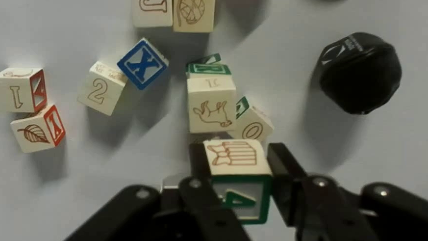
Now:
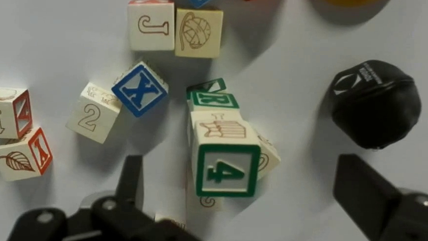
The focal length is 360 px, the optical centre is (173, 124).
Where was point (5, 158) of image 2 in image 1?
[23, 131]
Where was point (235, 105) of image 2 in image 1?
[227, 72]
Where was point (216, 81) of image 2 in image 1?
[213, 56]
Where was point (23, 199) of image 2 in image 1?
[39, 169]
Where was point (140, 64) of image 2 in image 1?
[142, 39]
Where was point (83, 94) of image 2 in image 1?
[91, 70]
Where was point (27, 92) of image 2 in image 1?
[42, 71]
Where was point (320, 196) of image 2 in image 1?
[315, 163]
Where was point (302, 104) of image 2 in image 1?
[294, 77]
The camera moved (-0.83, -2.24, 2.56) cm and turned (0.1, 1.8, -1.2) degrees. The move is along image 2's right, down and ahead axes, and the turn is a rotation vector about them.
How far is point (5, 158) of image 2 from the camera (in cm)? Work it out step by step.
In image 1: (23, 131)
Lens distortion: small
Corrected for the turn = (23, 131) rotated by (-0.1, -1.8, 1.2) degrees = (9, 128)
Shift in y = 128 - 158 = -30 px
Pixels from centre = 128 - 124 = 4 px
Depth = (focal length * move down - pixels from centre * move ahead) / shift = (360 * (-2.24) - 4 * 2.56) / (-30) = (-806.4 - 10.24) / (-30) = -816.64 / (-30) = 27.2 cm
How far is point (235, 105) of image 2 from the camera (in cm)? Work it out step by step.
In image 1: (227, 72)
Lens distortion: small
Corrected for the turn = (227, 72) rotated by (-0.1, -1.8, 1.2) degrees = (217, 74)
Shift in y = 74 - 105 = -31 px
Pixels from centre = 74 - 124 = -50 px
Depth = (focal length * move down - pixels from centre * move ahead) / shift = (360 * (-2.24) - (-50) * 2.56) / (-31) = (-806.4 - (-128)) / (-31) = -678.4 / (-31) = 21.9 cm
